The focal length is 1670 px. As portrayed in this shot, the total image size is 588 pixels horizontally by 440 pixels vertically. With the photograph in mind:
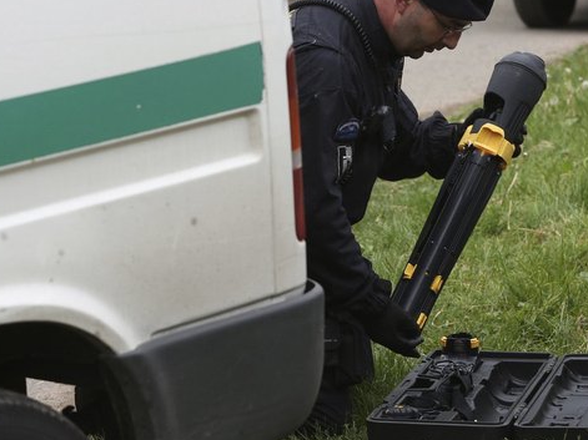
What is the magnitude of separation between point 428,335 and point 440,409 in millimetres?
737

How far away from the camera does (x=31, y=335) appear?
304 cm

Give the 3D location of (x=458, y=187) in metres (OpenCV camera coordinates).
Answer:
(0.44, -0.09, 4.44)

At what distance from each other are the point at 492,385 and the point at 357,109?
82 cm

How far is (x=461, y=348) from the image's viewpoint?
4552mm

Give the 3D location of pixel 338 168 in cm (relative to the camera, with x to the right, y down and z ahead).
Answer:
(11, -13, 425)

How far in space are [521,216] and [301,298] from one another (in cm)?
287

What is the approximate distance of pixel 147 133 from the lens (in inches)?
118

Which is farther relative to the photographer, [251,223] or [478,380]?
[478,380]

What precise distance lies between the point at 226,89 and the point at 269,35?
0.14 m

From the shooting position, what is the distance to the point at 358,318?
4342mm

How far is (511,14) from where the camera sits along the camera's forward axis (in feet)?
36.2

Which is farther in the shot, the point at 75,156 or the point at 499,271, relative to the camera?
the point at 499,271

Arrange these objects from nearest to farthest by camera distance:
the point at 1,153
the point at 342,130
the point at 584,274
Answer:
the point at 1,153 < the point at 342,130 < the point at 584,274

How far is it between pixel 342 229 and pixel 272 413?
3.31ft

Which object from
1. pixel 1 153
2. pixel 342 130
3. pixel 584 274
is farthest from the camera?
pixel 584 274

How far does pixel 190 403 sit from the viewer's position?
10.2 feet

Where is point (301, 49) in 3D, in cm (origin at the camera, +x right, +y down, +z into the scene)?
(2, -43, 419)

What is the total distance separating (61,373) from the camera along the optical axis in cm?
322

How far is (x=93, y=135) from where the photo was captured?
9.60ft

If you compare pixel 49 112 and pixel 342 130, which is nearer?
pixel 49 112

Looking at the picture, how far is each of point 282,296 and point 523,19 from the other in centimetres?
738

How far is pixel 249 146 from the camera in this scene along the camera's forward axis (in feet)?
10.3
